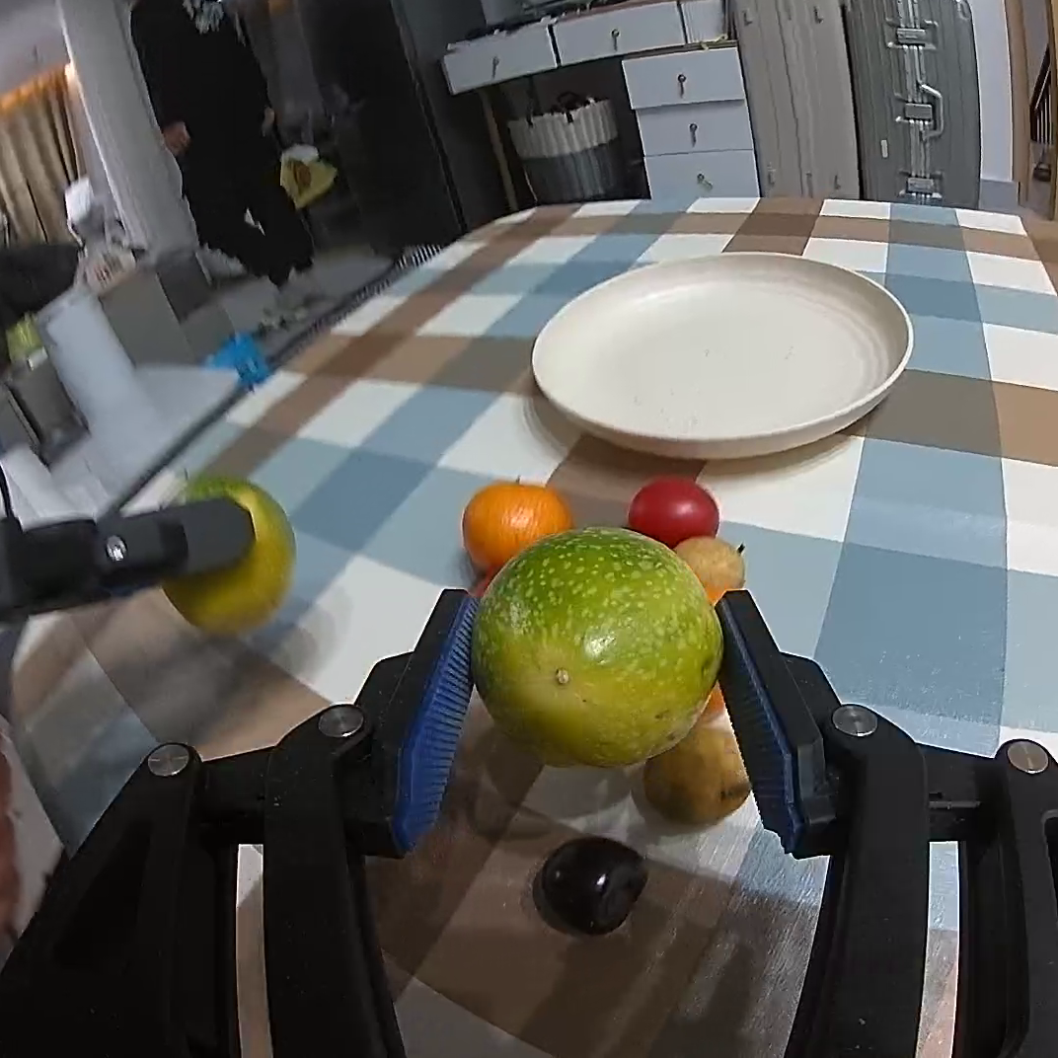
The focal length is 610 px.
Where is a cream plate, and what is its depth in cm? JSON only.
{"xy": [744, 351], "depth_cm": 32.1}
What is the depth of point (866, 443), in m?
0.25
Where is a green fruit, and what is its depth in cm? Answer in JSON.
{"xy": [596, 637], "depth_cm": 9.2}
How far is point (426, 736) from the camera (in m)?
0.08
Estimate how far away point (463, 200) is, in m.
2.06
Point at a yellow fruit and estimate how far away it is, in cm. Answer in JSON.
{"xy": [229, 601], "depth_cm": 14.7}
